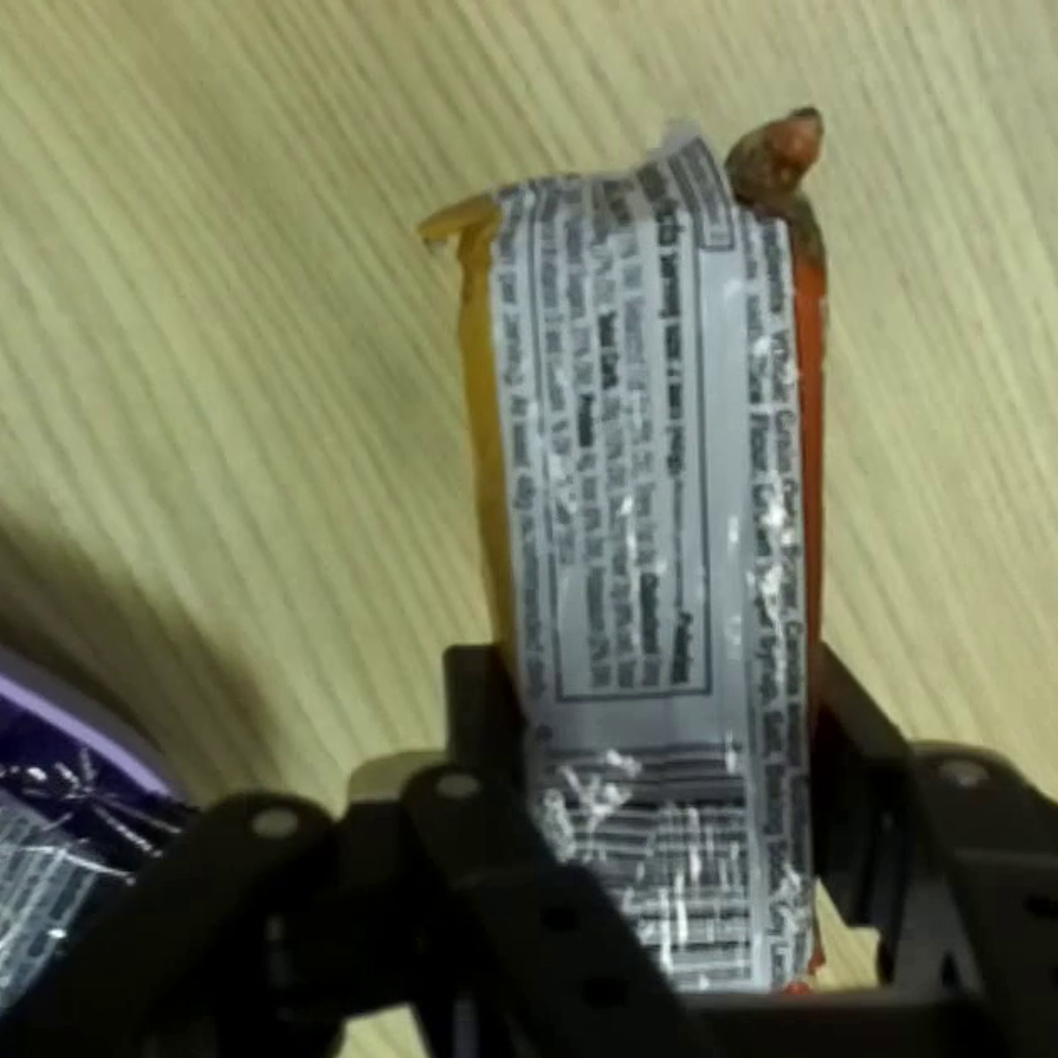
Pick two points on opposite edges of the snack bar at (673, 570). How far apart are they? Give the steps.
Real size ~ 3.9 cm
Edges: (493, 604), (818, 544)
Size in pixels = sqrt((818 - 493)**2 + (604 - 544)**2) = 330 px
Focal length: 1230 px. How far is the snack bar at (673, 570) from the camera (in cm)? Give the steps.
Depth = focal length * real size / size in pixels = 1230 * 3.9 / 330 = 14.5 cm
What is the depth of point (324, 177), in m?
0.215
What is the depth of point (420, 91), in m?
0.210
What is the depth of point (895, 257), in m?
0.223
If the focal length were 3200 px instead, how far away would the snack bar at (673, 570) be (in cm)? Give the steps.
Depth = focal length * real size / size in pixels = 3200 * 3.9 / 330 = 37.8 cm
